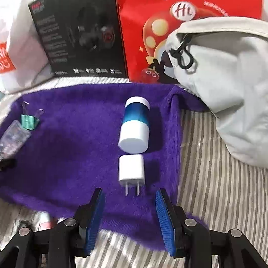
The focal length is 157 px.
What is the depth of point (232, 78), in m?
0.129
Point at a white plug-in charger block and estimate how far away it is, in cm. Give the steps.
Pixel: (131, 170)
Edge pixels: (118, 175), (145, 174)
Apparent span = √((145 - 118)² + (175 - 174)²) = 27 px
True span ≈ 2.8 cm
Depth = focal length × true span / apparent span = 157 × 2.8 / 27 = 16.3 cm
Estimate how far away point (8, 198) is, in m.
0.164
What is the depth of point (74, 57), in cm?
28.7
